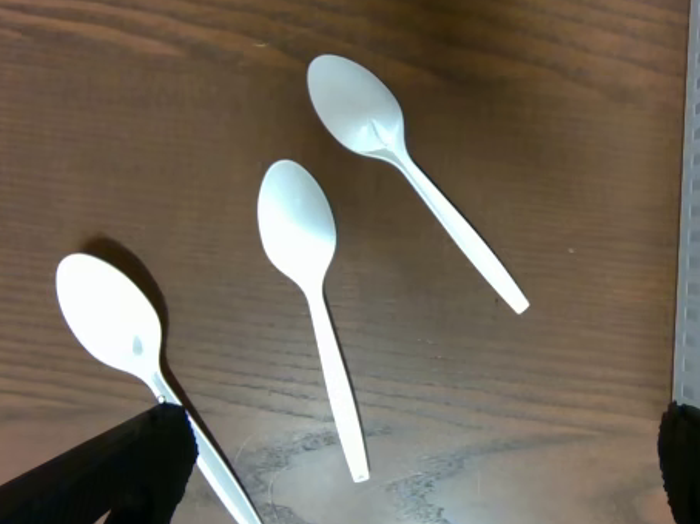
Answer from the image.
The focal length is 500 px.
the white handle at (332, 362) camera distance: 0.257 m
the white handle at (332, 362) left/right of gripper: Left
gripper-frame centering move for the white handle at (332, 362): 0.045 m left; 0.090 m down
